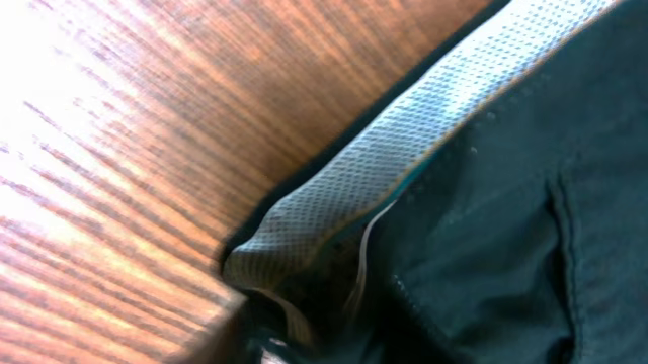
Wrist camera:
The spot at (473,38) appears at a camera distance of 7 cm.
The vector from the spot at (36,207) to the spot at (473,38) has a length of 11 cm.
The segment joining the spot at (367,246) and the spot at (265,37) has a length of 6 cm.
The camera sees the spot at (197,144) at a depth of 8 cm.
